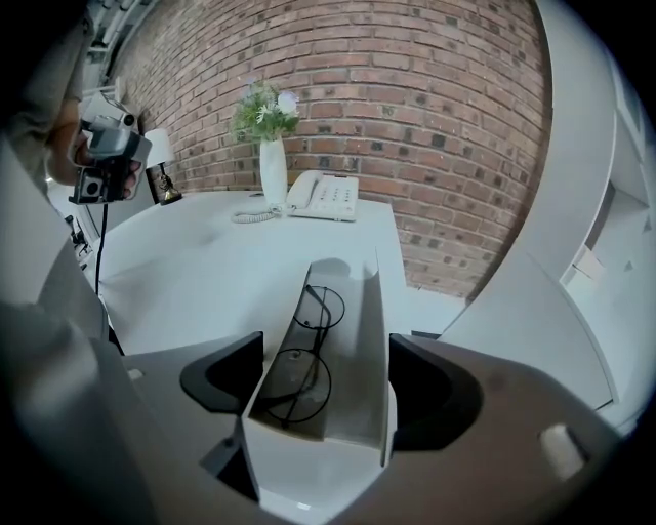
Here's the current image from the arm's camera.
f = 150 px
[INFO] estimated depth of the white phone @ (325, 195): 36.9 cm
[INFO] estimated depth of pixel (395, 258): 23.9 cm
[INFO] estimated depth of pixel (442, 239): 52.4 cm
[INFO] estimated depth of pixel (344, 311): 15.9 cm
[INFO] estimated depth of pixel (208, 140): 51.1 cm
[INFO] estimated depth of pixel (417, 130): 34.9 cm
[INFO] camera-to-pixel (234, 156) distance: 54.0 cm
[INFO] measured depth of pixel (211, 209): 43.0 cm
